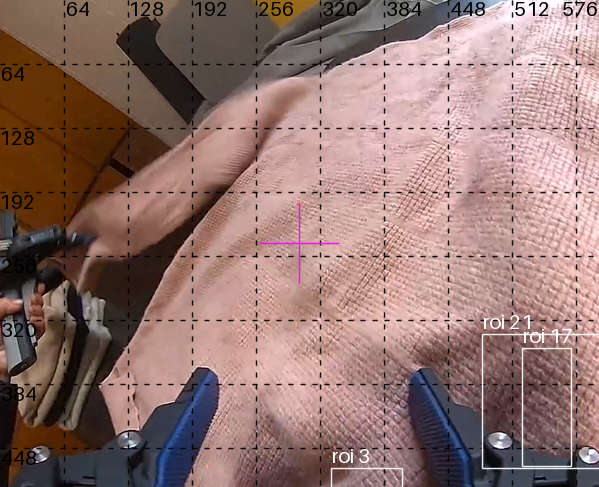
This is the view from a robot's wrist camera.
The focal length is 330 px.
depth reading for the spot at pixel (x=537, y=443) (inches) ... 2.7
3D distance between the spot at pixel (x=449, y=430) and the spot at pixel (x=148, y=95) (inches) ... 67.0
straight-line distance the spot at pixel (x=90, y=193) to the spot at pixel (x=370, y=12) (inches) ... 47.0
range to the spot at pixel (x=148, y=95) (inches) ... 54.4
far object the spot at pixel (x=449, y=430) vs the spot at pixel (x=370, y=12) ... spot at pixel (x=370, y=12)
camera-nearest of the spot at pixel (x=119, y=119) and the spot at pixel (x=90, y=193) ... spot at pixel (x=90, y=193)
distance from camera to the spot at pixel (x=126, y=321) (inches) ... 19.2
